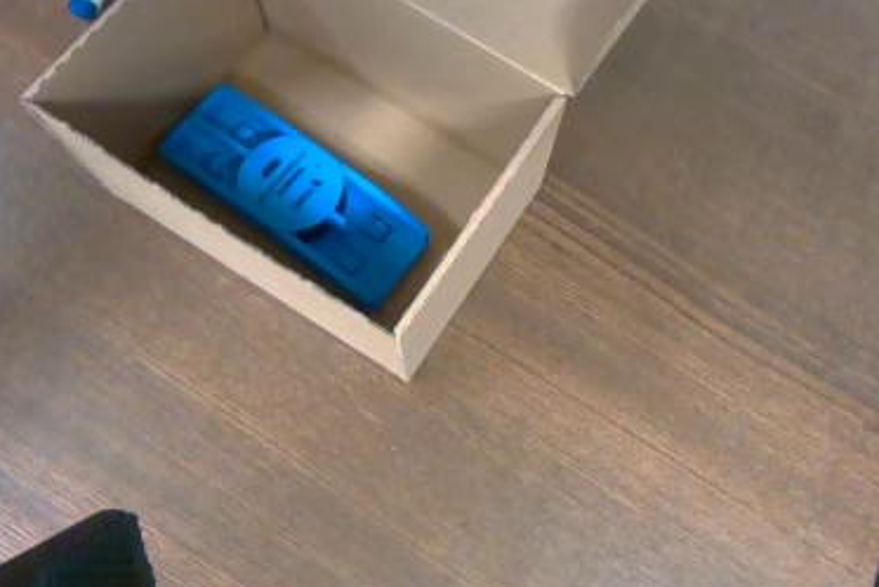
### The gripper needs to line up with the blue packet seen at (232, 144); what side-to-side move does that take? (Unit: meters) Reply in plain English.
The TCP must translate sideways to align with the blue packet seen at (232, 144), by 0.152 m left.

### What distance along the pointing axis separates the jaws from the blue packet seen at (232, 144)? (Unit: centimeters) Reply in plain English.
Looking down the gripper's axis, the fingertips are behind the blue packet seen at (232, 144) by 32.0 cm.

